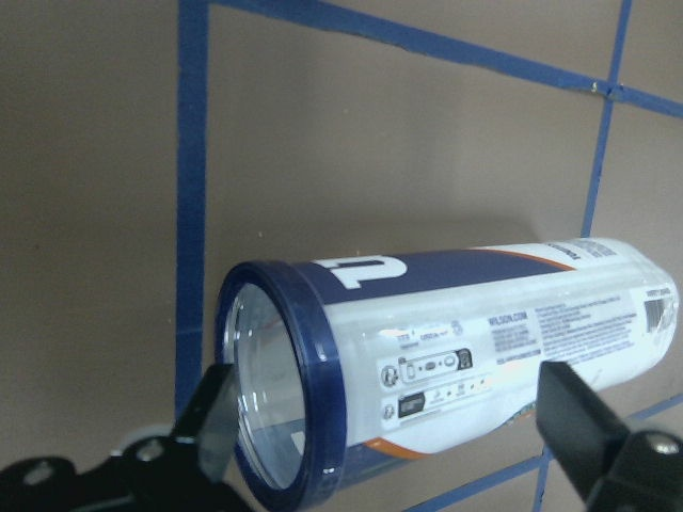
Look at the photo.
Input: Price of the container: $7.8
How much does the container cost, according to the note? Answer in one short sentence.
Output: The container costs $7.8.
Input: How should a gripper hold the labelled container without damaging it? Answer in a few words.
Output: Grip gently around its sides
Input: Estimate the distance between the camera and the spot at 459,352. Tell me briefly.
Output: The camera is 15.2 cm from the spot at 459,352.
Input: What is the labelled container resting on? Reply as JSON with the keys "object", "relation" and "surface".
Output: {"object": "labelled container", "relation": "on", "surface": "brown surface with blue tape lines"}
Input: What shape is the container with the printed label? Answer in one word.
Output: Cylinder
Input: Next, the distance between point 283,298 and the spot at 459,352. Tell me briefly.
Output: Close to 5.7 cm.
